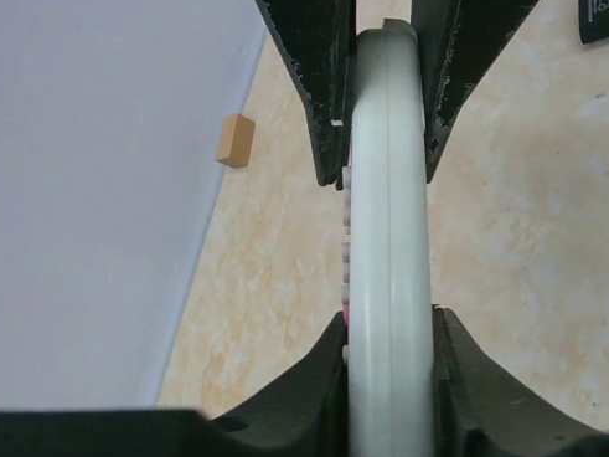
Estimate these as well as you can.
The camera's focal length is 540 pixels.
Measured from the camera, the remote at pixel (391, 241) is 10.6cm away.
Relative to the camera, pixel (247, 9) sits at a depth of 65.3cm.
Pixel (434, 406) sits 9.4cm from the camera.
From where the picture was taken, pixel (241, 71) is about 64.9cm away.
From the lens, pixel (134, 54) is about 58.0cm away.
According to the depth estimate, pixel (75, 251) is 56.2cm from the camera.
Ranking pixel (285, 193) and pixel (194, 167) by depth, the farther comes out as pixel (194, 167).
